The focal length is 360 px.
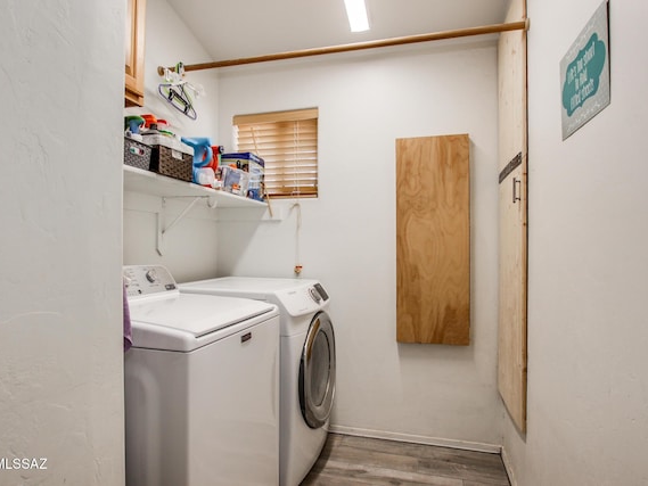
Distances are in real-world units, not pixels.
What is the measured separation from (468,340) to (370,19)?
197 cm

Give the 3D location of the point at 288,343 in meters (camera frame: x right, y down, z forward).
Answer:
(-0.17, 0.48, 1.72)

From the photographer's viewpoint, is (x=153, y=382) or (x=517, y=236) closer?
(x=153, y=382)

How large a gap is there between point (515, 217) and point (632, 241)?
1.00 metres

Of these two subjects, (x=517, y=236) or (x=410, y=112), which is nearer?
(x=517, y=236)

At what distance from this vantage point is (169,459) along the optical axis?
1.07 meters

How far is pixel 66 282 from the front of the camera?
75cm

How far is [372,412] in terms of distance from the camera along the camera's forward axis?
2.42m

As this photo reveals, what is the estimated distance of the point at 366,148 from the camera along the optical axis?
2461 mm

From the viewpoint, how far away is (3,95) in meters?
0.61

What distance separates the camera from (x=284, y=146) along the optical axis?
2673 millimetres

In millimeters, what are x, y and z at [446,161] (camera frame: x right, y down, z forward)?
(764, -511, 2262)

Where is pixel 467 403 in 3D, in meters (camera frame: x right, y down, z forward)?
(0.91, 1.02, 2.31)

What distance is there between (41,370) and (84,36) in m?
0.72

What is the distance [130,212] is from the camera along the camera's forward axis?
6.04ft

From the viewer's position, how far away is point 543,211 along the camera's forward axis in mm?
1432

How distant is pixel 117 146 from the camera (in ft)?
2.97

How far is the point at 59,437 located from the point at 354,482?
5.45ft

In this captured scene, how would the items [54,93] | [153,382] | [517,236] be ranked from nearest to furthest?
[54,93] → [153,382] → [517,236]

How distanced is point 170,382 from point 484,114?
2.29 m

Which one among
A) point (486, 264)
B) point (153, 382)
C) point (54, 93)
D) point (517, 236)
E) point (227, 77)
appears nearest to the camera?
point (54, 93)

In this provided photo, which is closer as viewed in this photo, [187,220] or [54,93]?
[54,93]

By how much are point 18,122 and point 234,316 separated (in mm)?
855
